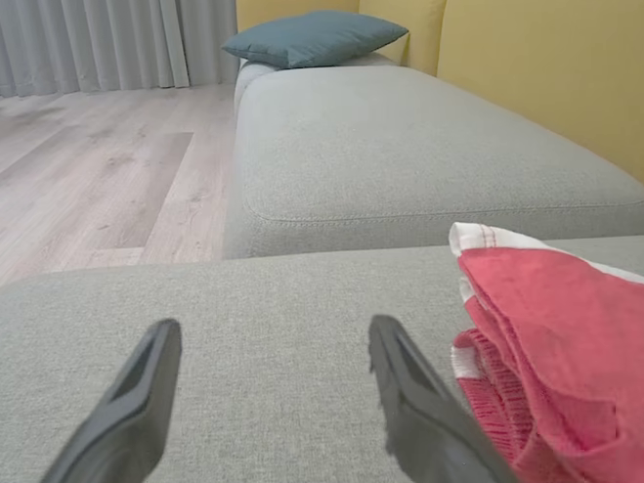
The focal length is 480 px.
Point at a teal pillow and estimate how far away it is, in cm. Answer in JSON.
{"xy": [317, 38], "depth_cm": 151.0}
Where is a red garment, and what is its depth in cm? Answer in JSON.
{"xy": [621, 383], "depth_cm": 17.6}
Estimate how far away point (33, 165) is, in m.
1.953
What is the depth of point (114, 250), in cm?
125.0
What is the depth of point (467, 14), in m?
1.231
